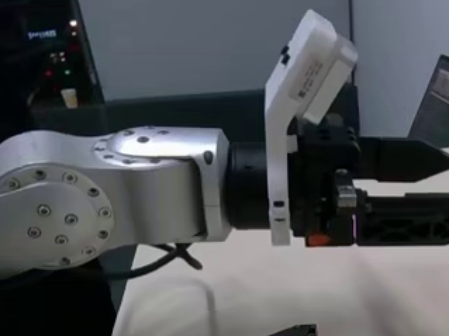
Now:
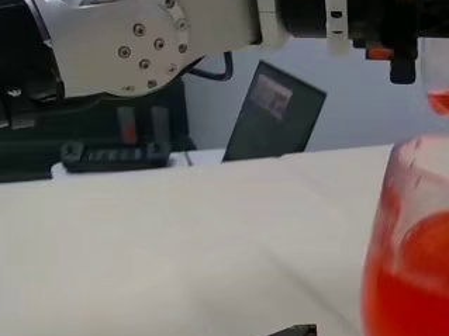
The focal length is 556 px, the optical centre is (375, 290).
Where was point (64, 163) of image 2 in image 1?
hidden
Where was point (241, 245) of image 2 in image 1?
hidden
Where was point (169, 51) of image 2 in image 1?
moved
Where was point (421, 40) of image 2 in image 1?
moved
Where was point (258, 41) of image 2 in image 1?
moved
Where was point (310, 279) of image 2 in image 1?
out of view
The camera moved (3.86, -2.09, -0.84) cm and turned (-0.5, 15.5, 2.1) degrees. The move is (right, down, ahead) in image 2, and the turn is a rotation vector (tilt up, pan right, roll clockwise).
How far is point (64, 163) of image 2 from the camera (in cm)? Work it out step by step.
Same point in image 1: hidden, so can't triangulate
Depth by eye ≈ 103.7 cm
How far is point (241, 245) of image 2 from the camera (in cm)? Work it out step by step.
Same point in image 1: hidden, so can't triangulate
Depth by eye ≈ 51.2 cm
